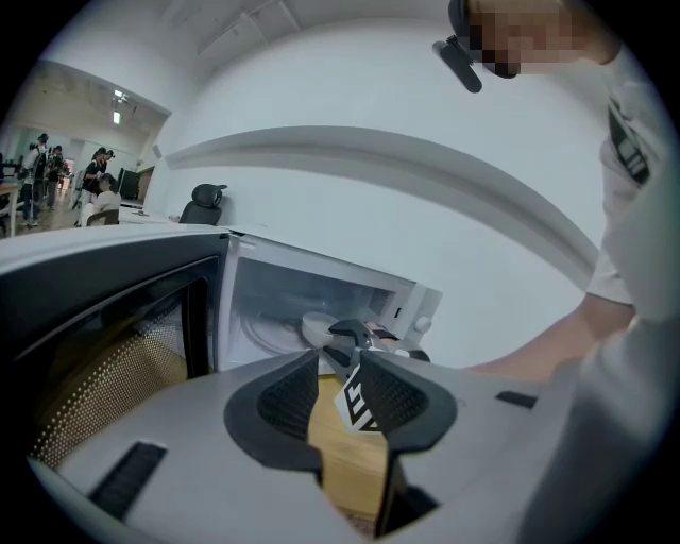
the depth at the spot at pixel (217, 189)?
847 millimeters
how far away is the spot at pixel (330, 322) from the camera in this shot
359 millimeters
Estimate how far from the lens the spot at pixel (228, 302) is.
194 millimeters
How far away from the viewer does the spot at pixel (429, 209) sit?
611 millimeters
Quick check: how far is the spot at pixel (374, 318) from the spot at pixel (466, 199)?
666 millimeters
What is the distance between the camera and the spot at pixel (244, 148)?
905 millimeters
